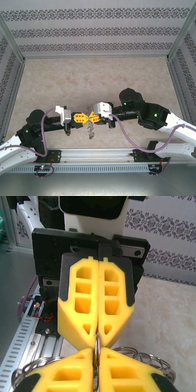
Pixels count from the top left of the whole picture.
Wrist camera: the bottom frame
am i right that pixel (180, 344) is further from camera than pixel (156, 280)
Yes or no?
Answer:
No.
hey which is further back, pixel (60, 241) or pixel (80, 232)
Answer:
Pixel (80, 232).
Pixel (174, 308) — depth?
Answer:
61.5 cm.
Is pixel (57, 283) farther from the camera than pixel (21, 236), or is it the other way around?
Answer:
Pixel (21, 236).
